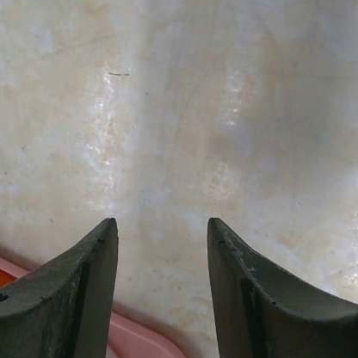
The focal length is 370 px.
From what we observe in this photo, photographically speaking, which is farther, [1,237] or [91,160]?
[1,237]

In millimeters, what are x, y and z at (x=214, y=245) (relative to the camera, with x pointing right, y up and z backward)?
(12, -22, -126)

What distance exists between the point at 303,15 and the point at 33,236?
0.230 metres

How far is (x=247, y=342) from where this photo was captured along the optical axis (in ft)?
0.253

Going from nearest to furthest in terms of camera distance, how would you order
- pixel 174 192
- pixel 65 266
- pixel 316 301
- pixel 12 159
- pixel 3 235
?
pixel 316 301 < pixel 65 266 < pixel 174 192 < pixel 12 159 < pixel 3 235

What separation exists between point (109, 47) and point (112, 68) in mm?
11

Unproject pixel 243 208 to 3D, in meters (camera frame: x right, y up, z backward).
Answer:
(0.035, -0.016, -0.205)

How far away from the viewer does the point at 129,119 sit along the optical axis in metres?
0.215

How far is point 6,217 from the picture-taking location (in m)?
0.282

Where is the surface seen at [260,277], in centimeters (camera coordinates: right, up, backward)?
(1.9, -2.3, -8.8)

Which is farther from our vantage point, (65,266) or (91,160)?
(91,160)

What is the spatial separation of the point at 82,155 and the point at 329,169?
0.476 feet

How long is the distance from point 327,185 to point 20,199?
20.8 centimetres

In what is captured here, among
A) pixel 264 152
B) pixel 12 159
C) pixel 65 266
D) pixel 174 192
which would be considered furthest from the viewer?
pixel 12 159

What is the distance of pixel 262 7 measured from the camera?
170mm

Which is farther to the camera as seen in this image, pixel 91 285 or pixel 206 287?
pixel 206 287

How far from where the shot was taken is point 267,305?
0.068 metres

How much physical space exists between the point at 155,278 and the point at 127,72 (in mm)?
131

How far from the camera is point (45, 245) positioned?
10.82 inches

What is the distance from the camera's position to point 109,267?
0.119 meters

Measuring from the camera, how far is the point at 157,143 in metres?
0.213

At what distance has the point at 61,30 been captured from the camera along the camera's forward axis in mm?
213

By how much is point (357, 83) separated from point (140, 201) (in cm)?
13.4
